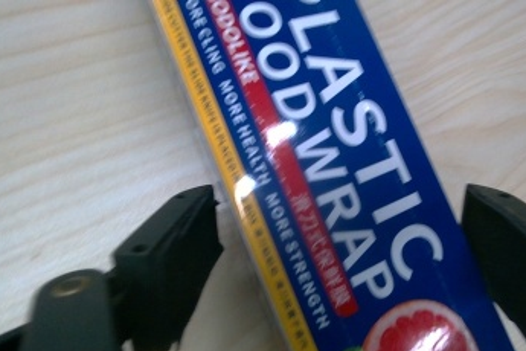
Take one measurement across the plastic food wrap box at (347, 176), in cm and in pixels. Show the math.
True span ≈ 5.3 cm
Opposite edges: (239, 224), (419, 145)
Apparent span = √((419 - 239)² + (224 - 145)²) = 197 px
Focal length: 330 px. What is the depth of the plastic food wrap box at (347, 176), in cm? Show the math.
Depth = focal length × true span / apparent span = 330 × 5.3 / 197 = 8.9 cm
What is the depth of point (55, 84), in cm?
11.5
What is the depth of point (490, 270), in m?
0.080
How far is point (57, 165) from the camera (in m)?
0.112
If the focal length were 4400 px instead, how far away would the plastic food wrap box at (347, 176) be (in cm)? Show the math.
Depth = focal length × true span / apparent span = 4400 × 5.3 / 197 = 118.4 cm
